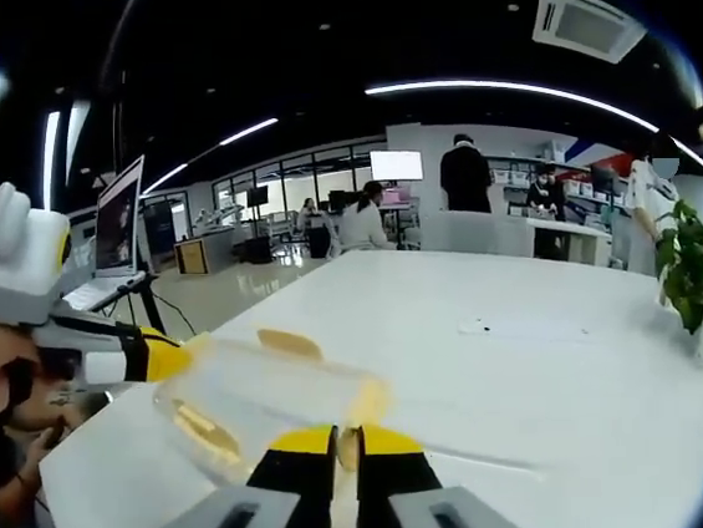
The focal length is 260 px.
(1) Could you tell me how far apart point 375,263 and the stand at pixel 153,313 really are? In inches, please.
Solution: 27.8 inches
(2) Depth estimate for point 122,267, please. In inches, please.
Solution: 15.1 inches
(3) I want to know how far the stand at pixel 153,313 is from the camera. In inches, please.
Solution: 21.4 inches
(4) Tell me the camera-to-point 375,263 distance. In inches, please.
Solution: 34.9 inches
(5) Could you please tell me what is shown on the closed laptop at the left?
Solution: The laptop is actually open, with a dark picture on its screen.
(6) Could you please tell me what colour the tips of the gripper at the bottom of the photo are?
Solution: The gripper tips are yellow and black.
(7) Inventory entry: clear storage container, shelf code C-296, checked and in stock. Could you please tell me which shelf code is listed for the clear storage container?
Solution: The listed shelf code is C-296.
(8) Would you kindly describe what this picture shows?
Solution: A robot's grippers are at a white table with a clear plastic container on it, in an open office where several people are standing or sitting in the background.
